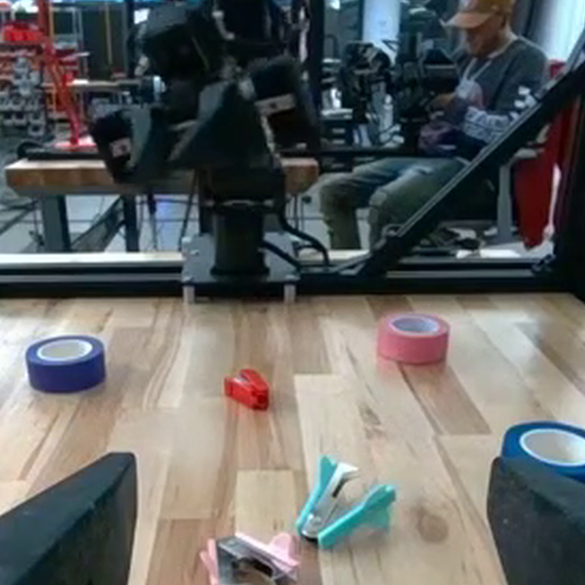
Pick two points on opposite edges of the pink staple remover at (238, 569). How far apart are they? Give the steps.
Real size ~ 4.3 cm
Edges: (209, 578), (293, 554)
Apparent size = sqrt((293 - 209)**2 + (578 - 554)**2) = 87 px
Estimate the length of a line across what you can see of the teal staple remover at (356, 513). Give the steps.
Real size ~ 4.5 cm
Edges: (311, 496), (386, 525)
Apparent size = sqrt((386 - 311)**2 + (525 - 496)**2) = 80 px
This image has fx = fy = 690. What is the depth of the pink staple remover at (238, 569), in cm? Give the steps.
Distance from the camera = focal length * real size / apparent size = 690 * 4.3 / 87 = 34.1 cm
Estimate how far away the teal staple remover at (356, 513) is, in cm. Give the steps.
Distance from the camera = focal length * real size / apparent size = 690 * 4.5 / 80 = 38.8 cm
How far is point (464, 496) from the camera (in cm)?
41.3
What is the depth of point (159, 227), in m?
2.80
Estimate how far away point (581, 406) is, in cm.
51.3
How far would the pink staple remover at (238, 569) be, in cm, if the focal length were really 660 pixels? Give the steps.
Distance from the camera = focal length * real size / apparent size = 660 * 4.3 / 87 = 32.6 cm
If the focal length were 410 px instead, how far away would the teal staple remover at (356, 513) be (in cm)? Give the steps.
Distance from the camera = focal length * real size / apparent size = 410 * 4.5 / 80 = 23.1 cm
